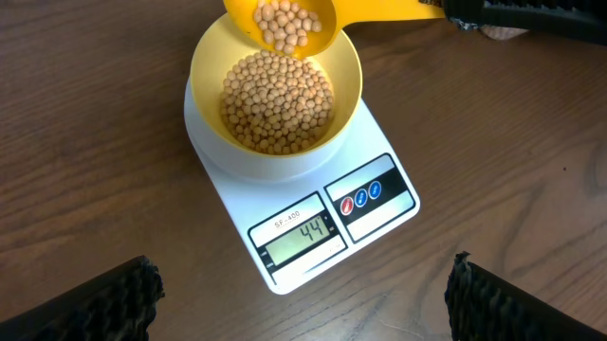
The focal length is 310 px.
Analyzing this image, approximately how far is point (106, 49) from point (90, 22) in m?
0.03

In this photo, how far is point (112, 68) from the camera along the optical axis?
11.37 inches

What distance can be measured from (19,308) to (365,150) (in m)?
0.31

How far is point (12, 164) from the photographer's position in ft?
0.86

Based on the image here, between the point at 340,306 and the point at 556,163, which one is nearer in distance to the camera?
the point at 340,306

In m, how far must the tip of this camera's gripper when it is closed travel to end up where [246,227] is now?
0.16

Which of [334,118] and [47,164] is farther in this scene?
[47,164]

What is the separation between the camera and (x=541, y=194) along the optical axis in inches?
11.98

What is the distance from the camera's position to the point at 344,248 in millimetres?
260

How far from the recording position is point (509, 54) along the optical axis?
33.4cm

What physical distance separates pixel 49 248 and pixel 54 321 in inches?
10.03

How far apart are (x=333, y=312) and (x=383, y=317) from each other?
45mm

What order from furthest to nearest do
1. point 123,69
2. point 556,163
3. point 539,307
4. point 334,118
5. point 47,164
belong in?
point 556,163 > point 123,69 > point 47,164 > point 334,118 > point 539,307

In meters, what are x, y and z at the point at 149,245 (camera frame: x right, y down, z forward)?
(-0.133, 0.064, 0.260)

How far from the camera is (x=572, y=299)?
0.29 m

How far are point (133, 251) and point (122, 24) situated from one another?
8.63 inches

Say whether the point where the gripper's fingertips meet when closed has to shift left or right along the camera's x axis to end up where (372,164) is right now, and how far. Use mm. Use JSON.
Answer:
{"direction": "right", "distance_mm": 59}

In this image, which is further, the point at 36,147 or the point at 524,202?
the point at 524,202

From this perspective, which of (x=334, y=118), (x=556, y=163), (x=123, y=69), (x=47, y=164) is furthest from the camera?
(x=556, y=163)

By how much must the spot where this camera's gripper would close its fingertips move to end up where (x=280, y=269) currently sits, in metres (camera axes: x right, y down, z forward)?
(-0.020, 0.046, 0.154)

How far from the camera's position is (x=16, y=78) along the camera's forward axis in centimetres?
27.9

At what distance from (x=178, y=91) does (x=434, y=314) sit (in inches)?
12.23

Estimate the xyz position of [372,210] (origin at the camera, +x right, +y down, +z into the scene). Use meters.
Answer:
(0.057, 0.035, 0.267)

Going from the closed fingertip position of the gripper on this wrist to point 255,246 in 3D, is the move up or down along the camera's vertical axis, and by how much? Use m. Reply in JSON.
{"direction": "down", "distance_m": 0.028}

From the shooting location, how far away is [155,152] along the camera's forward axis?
0.28 m

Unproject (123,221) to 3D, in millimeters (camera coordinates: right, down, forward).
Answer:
(-156, 43, 262)

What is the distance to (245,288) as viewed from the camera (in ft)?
0.85
